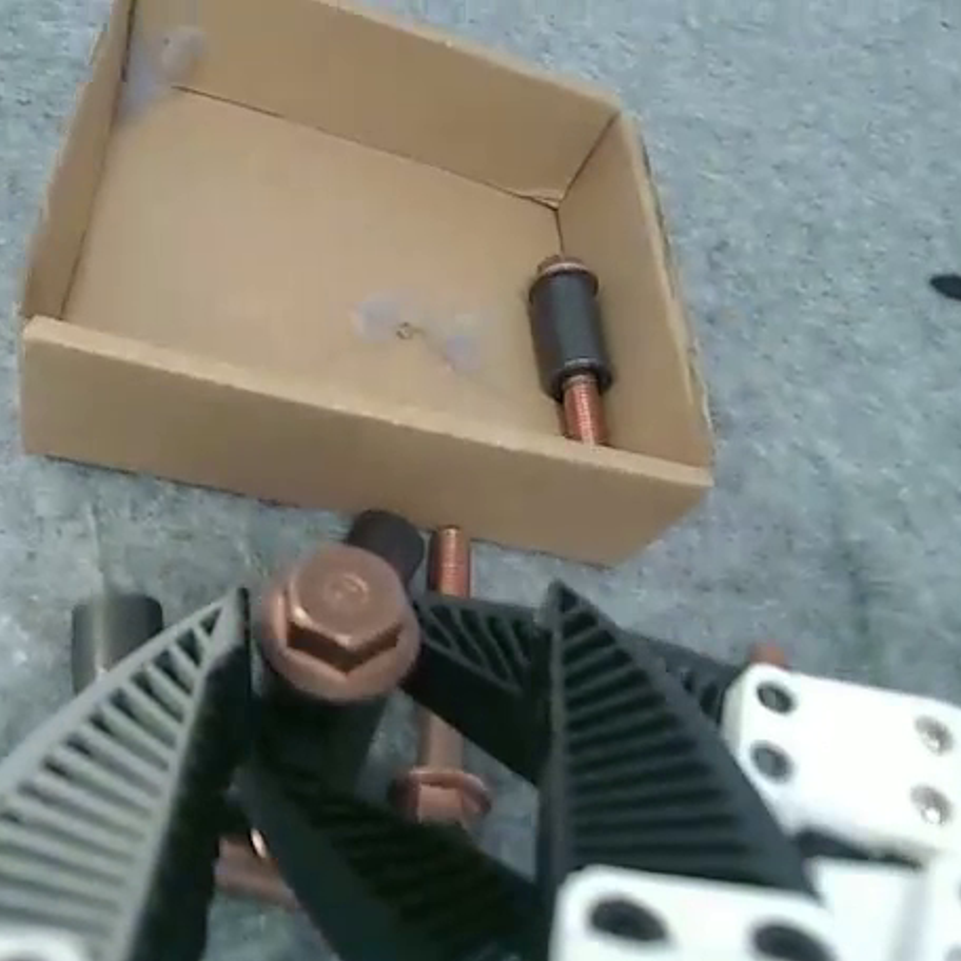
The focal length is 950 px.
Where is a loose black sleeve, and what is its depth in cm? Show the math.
Position in the image: (112, 629)
Edges: (69, 654), (149, 595)
Span in the image = √((149 - 69)² + (654 - 595)²) = 99 px
Physical span ≈ 1.9 cm
Distance from the camera = focal length × physical span / span in the image = 950 × 1.9 / 99 = 18.2 cm
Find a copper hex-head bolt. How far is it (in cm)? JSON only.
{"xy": [336, 612], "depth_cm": 11.9}
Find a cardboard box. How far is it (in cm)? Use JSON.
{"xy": [319, 443], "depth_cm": 20.0}
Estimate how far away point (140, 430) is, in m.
0.197
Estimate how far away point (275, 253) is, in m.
0.261
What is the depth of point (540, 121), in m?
0.290
